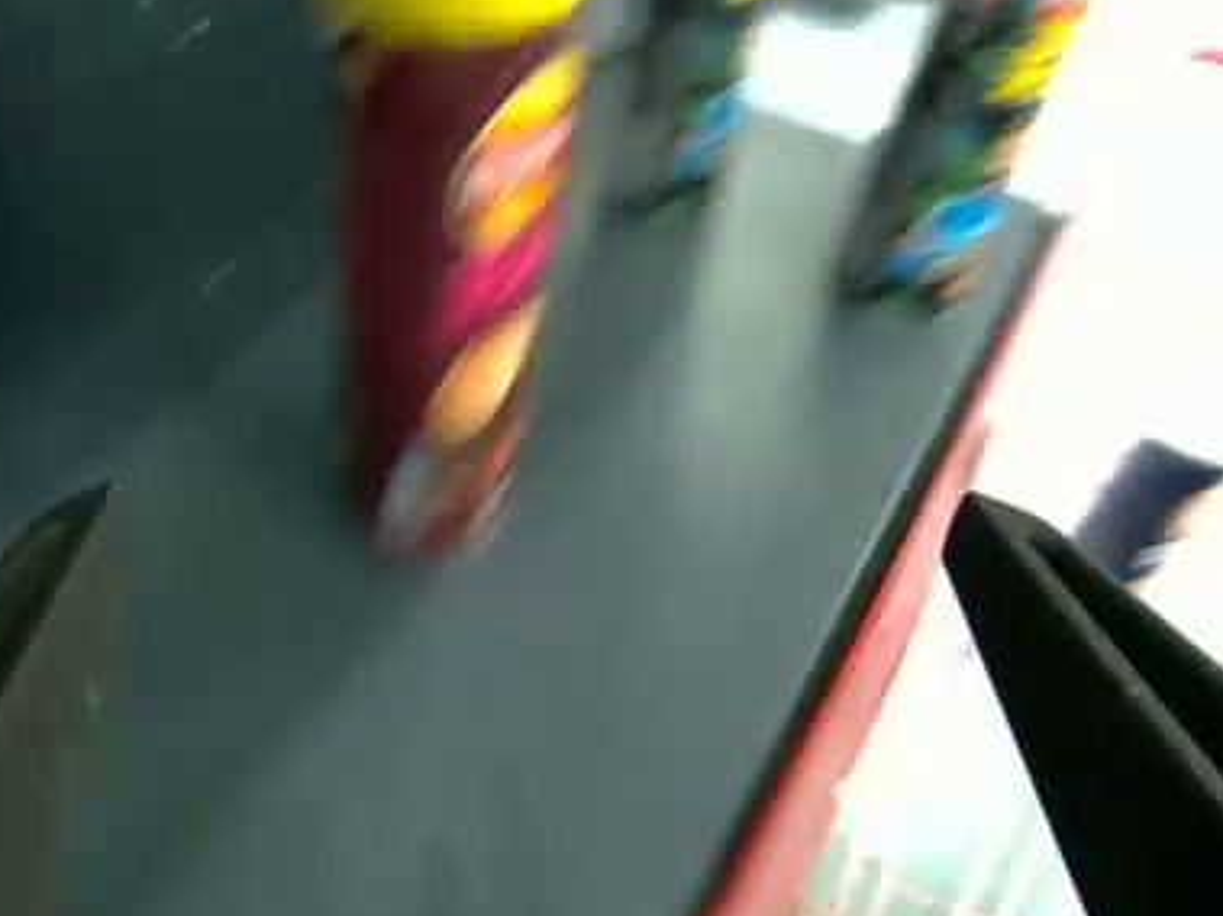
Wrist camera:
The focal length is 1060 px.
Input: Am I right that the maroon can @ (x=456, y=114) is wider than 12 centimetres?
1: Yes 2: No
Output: 2: No
